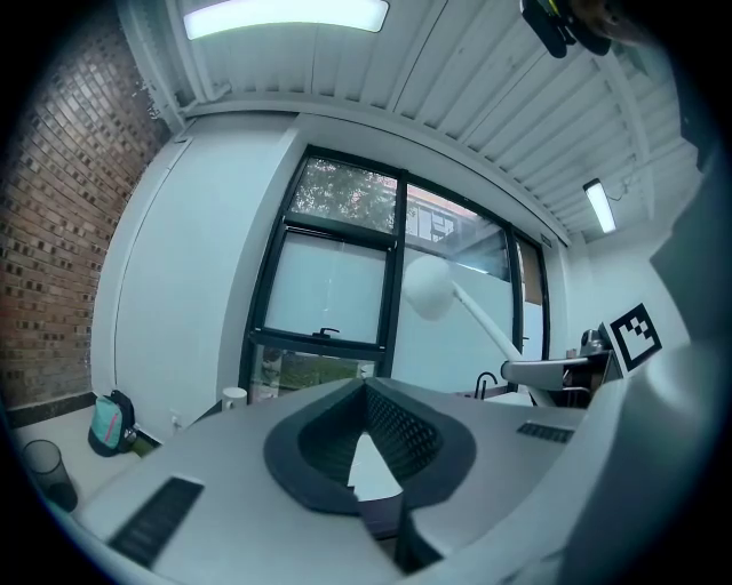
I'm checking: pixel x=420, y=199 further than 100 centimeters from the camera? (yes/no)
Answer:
Yes
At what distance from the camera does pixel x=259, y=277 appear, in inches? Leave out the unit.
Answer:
48.4
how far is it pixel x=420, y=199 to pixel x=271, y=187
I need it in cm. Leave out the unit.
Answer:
165.9
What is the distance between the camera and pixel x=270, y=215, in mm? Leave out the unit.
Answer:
1251
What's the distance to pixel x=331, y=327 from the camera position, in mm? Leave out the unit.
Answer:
1362
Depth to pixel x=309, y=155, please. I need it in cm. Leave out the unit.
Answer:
163.6
